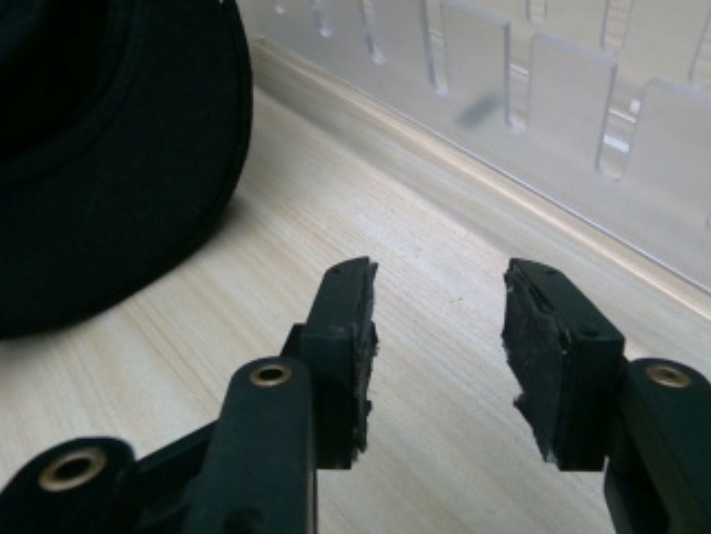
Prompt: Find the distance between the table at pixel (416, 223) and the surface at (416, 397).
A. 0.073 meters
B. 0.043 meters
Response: A.

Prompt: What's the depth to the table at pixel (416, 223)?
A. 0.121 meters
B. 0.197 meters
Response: B.

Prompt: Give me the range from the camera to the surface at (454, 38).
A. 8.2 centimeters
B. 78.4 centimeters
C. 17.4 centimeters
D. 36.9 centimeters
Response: C.

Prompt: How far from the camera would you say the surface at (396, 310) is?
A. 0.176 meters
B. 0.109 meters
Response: A.

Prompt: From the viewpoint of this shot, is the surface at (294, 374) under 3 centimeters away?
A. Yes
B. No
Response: B.

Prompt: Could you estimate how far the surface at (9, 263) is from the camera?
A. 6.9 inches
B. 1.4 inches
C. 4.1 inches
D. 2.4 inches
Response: A.

